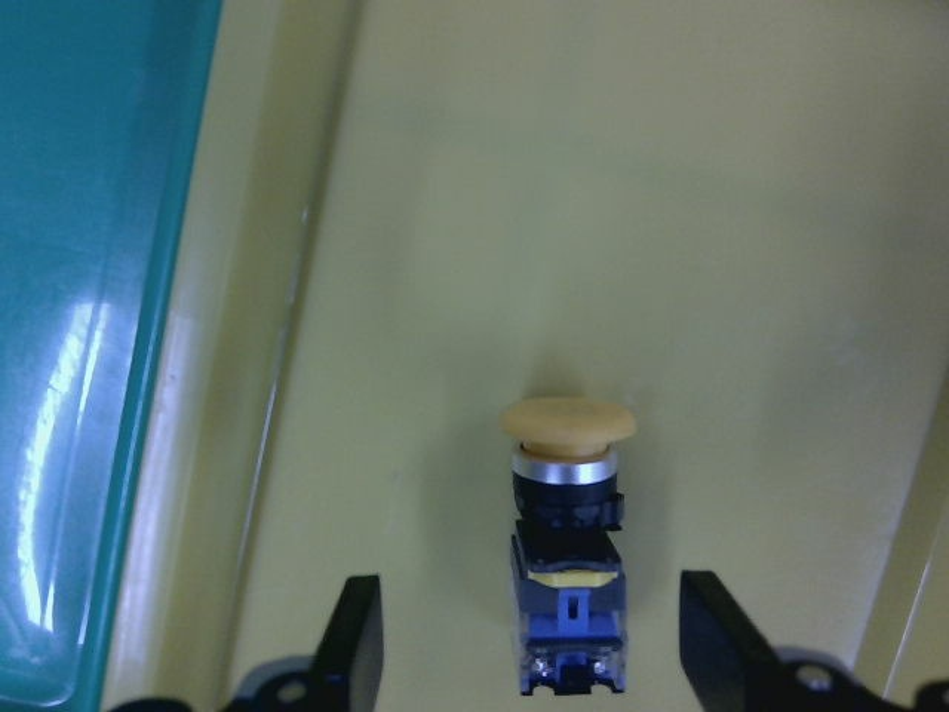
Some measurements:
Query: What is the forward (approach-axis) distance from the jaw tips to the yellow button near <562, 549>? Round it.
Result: 2 cm along the approach axis.
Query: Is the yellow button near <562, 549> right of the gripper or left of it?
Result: Going by the photo, right.
